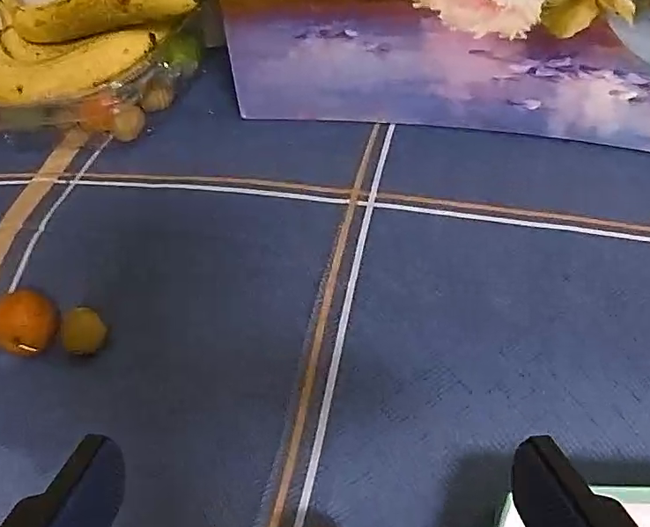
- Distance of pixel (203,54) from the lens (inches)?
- About 15.2 in.
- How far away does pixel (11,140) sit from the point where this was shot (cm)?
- About 39.0 cm from the camera.
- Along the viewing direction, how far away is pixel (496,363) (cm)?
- About 22.1 cm.
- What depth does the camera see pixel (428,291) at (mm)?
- Around 247 mm.
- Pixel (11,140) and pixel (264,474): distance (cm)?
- approx 35.5 cm
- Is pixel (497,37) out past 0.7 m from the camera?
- No.
